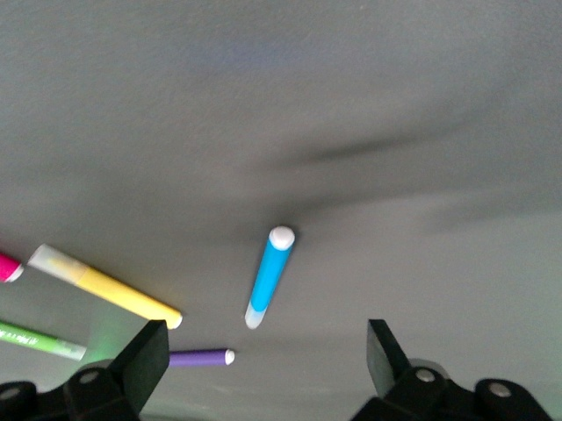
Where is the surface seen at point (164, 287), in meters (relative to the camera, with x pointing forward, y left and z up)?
(0.280, 0.098, -0.062)

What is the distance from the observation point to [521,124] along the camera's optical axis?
5.66 inches

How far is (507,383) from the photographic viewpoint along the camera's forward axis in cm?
9.8

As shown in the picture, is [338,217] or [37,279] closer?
[338,217]

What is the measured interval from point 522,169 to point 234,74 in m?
0.141

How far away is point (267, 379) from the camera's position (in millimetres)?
460

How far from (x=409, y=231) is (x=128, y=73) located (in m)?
0.168

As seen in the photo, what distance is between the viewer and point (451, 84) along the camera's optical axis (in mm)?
133

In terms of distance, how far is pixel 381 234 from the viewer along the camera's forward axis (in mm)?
207

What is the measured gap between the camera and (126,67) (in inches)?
5.39

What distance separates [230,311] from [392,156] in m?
0.211

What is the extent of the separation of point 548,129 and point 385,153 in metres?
0.068

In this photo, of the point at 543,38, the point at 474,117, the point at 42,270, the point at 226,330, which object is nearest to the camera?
the point at 543,38

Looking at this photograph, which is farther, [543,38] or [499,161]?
[499,161]

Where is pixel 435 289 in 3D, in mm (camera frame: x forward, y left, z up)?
(253, -113, -58)

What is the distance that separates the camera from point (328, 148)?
0.161 meters

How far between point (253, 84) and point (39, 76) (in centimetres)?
9.2

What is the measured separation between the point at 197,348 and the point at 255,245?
0.229 m

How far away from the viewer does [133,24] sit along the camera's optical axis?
0.408ft

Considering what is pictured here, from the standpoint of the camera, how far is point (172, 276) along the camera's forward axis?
0.265m

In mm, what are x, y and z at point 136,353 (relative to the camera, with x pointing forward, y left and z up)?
(123, 54, -52)

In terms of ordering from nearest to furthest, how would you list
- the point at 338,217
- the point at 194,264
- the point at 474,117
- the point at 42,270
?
1. the point at 474,117
2. the point at 338,217
3. the point at 194,264
4. the point at 42,270
